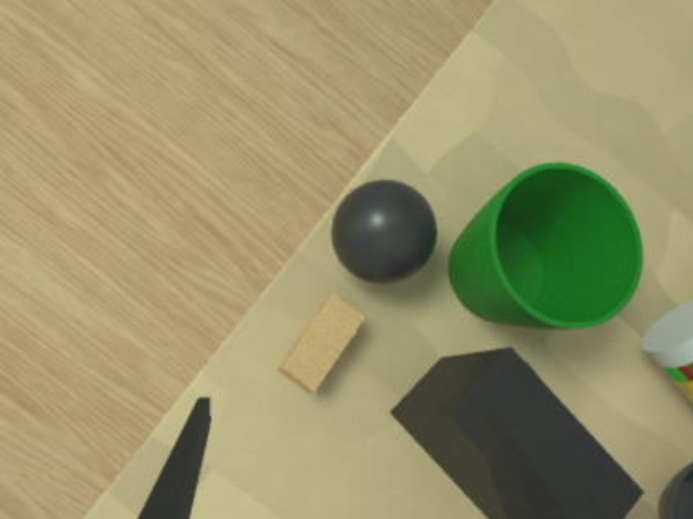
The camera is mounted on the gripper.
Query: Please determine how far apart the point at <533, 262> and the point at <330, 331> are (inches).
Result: 6.6 inches
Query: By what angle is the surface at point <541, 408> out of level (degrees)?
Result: 0°
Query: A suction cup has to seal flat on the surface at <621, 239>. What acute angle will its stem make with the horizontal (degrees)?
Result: 5°
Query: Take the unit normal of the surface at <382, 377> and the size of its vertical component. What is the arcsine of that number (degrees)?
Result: 90°
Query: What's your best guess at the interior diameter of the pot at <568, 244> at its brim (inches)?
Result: 3.7 inches
